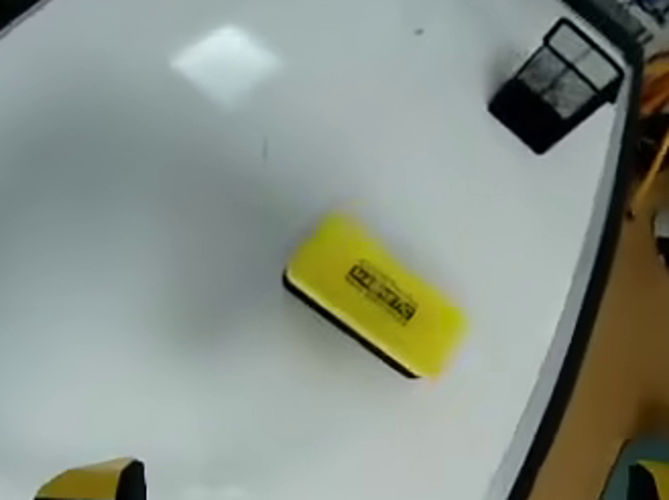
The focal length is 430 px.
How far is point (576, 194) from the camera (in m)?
0.380
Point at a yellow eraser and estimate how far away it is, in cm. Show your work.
Location: (342, 273)
Edge pixels: (304, 241), (452, 352)
Size in pixels = √((452 − 304)² + (352 − 241)²) = 185 px
Physical size ≈ 11.0 cm
Distance from the camera = focal length × physical size / size in pixels = 430 × 11.0 / 185 = 25.6 cm
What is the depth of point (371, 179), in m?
0.304
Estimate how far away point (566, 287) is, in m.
0.339
